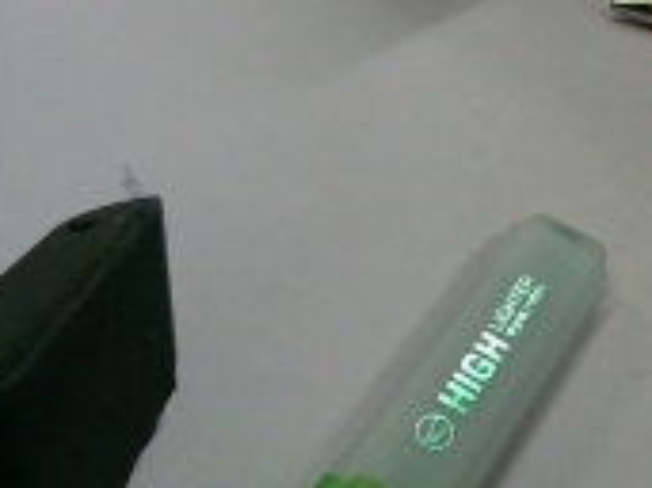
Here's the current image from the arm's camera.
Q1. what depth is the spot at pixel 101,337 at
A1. around 8.2 cm

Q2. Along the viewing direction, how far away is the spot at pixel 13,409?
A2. around 6.8 cm

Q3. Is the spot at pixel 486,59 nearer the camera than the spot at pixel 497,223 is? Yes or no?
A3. no

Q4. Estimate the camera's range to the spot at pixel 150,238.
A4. around 9.4 cm

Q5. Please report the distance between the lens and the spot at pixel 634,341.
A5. around 18.9 cm

